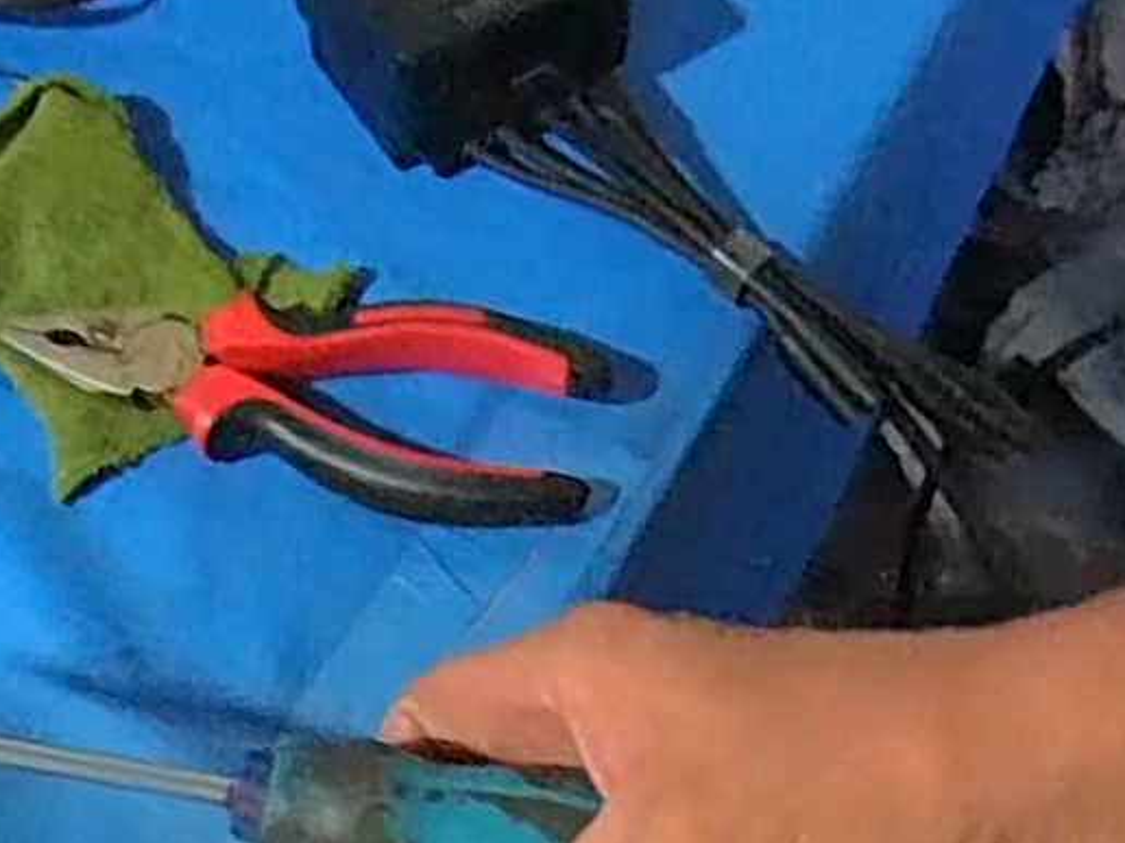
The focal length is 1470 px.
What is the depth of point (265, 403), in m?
0.366
